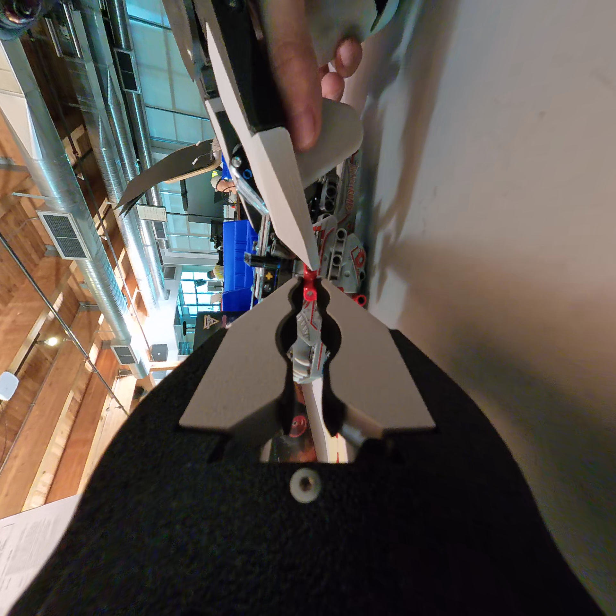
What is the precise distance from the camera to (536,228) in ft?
0.270

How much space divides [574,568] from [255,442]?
0.098 m

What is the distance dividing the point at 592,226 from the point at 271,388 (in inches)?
3.86

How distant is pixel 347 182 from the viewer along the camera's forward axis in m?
0.166

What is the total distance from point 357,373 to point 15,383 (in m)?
4.271

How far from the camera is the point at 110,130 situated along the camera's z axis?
14.563ft

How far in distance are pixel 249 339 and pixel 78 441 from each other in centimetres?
634.4

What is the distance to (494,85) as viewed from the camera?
9.5 cm

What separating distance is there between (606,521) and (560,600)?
0.159ft

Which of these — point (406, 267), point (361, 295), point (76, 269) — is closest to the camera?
point (406, 267)

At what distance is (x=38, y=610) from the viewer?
3.9 cm

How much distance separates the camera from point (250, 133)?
0.103 meters

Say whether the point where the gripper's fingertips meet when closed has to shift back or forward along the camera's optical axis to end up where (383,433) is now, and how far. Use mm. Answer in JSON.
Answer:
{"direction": "back", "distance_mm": 89}

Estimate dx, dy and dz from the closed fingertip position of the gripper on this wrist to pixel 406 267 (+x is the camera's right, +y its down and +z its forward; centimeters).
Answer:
(5.4, -0.8, -1.0)

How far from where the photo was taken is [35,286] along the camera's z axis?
2.862 metres

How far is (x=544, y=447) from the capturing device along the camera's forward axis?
0.080m

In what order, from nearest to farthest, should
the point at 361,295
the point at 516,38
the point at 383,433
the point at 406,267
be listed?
the point at 383,433 → the point at 516,38 → the point at 406,267 → the point at 361,295

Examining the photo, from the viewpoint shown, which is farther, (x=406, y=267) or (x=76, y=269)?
(x=76, y=269)

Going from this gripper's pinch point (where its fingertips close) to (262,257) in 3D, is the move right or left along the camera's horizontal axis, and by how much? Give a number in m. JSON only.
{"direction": "left", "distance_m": 0.028}

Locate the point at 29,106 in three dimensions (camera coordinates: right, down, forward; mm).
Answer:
(-2636, -1906, 2451)

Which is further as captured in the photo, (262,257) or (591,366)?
(262,257)

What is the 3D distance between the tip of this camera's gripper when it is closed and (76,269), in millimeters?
5636

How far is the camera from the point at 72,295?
4.523 metres

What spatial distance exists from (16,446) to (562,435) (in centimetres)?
529.0

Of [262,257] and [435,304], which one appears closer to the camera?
[435,304]

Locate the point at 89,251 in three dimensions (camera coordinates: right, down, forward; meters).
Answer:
(-2.910, -0.757, 3.434)

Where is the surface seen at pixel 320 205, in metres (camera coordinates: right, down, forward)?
(0.008, -0.066, 0.165)
